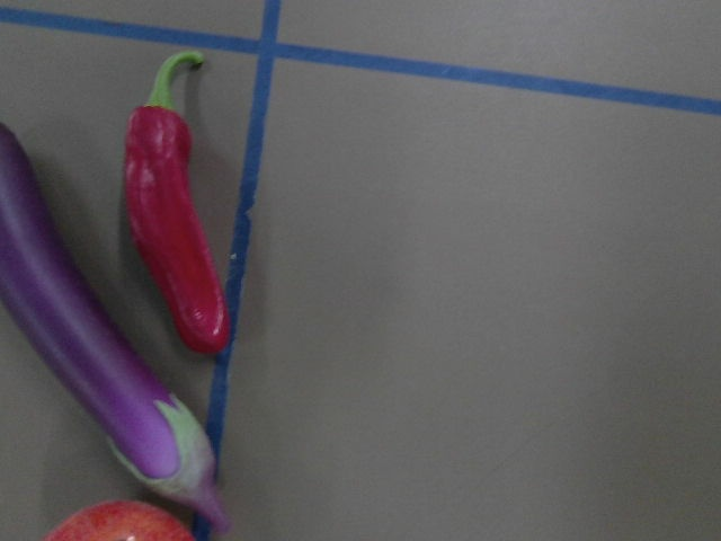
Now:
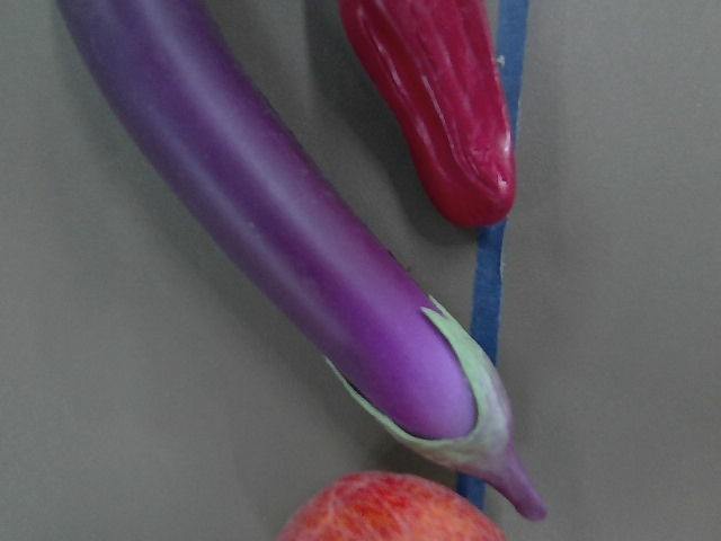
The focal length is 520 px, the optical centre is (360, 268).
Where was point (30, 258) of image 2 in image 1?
out of view
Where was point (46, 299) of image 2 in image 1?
out of view
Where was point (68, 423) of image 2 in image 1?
out of view
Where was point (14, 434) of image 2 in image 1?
out of view
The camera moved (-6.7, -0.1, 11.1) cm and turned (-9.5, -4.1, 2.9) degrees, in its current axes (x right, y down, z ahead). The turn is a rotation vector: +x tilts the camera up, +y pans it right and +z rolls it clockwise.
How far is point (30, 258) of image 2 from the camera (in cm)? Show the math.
Same point in image 1: out of view, so can't triangulate
Depth: about 19.1 cm
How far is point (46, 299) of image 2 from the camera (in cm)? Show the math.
Same point in image 1: out of view, so can't triangulate
Depth: about 19.2 cm
